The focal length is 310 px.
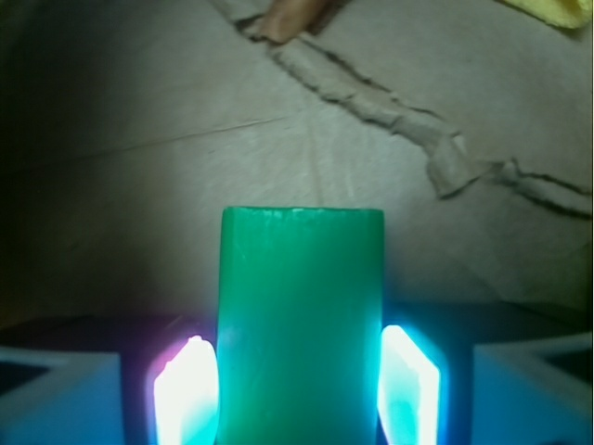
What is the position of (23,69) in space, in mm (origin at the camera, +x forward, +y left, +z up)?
(83, 78, 47)

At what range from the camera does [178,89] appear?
77mm

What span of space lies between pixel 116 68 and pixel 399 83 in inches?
2.89

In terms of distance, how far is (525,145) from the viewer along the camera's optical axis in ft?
0.228

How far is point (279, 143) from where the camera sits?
0.074m

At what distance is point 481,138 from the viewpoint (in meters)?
0.071

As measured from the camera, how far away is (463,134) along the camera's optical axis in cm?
7.1

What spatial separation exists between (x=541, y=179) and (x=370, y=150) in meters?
0.042

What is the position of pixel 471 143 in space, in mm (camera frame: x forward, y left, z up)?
(71, -45, 20)

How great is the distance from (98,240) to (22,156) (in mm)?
36

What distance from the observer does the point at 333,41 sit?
7.3cm

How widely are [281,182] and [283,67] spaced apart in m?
0.028

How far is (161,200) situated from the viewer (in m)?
0.076

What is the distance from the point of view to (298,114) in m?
0.073

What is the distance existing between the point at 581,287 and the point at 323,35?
90 mm

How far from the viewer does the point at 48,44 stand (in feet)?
0.269

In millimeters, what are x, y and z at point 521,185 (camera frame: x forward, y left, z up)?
(70, -57, 10)

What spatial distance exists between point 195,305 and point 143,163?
0.126 ft
